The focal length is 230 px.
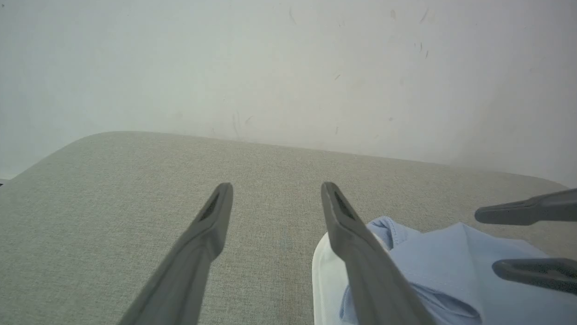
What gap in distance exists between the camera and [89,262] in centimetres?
20.5

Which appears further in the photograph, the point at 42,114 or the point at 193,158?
the point at 42,114

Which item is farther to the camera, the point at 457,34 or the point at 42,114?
the point at 42,114

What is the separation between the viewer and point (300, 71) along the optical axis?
0.518 metres

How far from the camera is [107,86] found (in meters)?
0.549

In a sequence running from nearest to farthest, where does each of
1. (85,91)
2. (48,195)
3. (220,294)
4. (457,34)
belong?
(220,294)
(48,195)
(457,34)
(85,91)

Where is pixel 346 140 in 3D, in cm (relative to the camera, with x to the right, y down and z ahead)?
(15.3, -5.8, 61.0)

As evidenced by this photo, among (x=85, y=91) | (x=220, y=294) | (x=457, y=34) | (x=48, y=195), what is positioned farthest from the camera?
(x=85, y=91)

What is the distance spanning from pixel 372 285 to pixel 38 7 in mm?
792

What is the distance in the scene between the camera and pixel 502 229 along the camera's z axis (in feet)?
0.971

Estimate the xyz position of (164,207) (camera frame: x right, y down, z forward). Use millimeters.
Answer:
(-148, 54, 271)

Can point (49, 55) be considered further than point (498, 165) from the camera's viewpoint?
No

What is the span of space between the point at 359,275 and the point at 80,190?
1.199 feet

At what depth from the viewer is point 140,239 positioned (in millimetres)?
231

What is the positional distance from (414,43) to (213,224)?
0.564 m

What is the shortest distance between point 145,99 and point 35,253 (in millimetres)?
455

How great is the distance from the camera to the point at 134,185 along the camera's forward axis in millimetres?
302

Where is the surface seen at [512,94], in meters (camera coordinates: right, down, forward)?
(0.536, -0.162, 0.527)

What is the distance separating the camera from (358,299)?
0.211ft

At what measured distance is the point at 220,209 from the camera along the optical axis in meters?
0.086

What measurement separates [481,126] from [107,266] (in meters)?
0.780

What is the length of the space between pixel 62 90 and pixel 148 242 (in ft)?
2.015

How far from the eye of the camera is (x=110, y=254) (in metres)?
0.214
